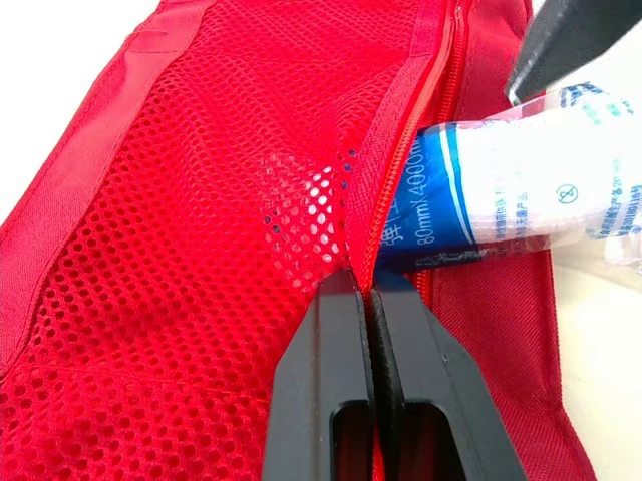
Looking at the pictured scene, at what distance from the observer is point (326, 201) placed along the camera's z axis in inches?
4.22

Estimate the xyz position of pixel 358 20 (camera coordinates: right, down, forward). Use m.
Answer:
(0.014, -0.086, 0.153)

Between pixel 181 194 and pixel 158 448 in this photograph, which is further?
pixel 181 194

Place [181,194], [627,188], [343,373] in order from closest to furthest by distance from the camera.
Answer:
1. [343,373]
2. [627,188]
3. [181,194]

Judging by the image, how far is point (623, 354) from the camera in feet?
0.354

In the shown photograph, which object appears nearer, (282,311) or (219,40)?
(282,311)

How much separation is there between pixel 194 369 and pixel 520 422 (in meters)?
0.081

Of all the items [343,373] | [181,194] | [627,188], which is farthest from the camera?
[181,194]

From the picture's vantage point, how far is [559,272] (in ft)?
0.383

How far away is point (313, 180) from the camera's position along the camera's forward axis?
111mm

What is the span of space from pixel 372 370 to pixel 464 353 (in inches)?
0.62

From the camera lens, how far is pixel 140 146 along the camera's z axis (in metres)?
0.126

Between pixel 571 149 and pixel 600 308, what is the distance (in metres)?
0.052

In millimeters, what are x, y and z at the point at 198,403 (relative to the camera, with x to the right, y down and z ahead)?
(-28, 36, 87)

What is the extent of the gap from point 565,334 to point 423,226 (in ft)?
0.181

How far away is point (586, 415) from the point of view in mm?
101

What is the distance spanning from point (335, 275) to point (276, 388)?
0.106ft

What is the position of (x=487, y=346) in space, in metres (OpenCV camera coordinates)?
(0.045, 0.029, 0.107)

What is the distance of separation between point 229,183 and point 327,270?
0.042m

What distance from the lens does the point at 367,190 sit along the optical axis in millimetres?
95

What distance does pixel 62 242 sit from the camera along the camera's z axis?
109 millimetres

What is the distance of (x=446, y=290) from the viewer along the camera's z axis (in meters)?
0.111

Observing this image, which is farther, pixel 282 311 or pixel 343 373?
pixel 282 311
